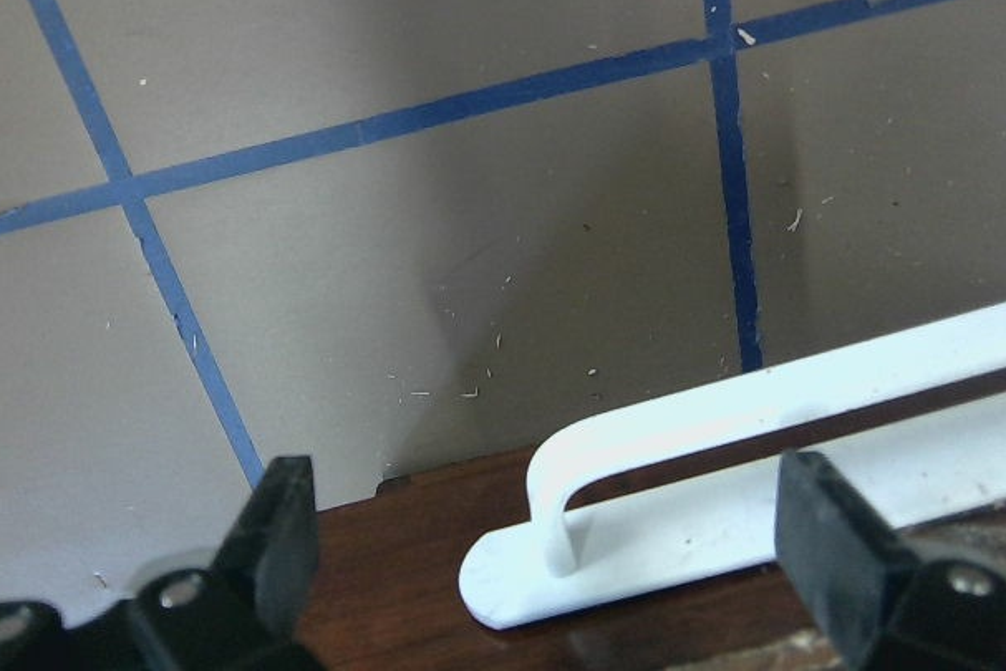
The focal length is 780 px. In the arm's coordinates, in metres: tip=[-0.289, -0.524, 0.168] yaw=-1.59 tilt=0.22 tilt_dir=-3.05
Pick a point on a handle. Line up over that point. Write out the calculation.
Handle: pixel (914, 360)
Going straight down, the gripper lands at: (515, 193)
Offset right in the picture ≈ 0.086 m
Offset up in the picture ≈ 0.008 m (measured parallel to the ground, though from here the point appears below the landing spot)
Picture right, in the arm's axes = (cos(yaw), sin(yaw)) = (cos(-1.59), sin(-1.59)) = (-0.019, -1.000)
Picture up, in the arm's axes = (-sin(yaw), cos(yaw)) = (1.000, -0.019)
Move = offset right · picture right + offset up · picture up = 0.086 · (-0.019, -1.000) + 0.008 · (1.000, -0.019) = (0.006, -0.086) m
Goal = tip + move = (-0.289, -0.524) + (0.006, -0.086) = (-0.283, -0.610) m
Distance to move = √(0.006² + (-0.086)²) = 0.086 m
Lined up before the move (within 0.02 m)? 0.086 ≥ 0.02, so no
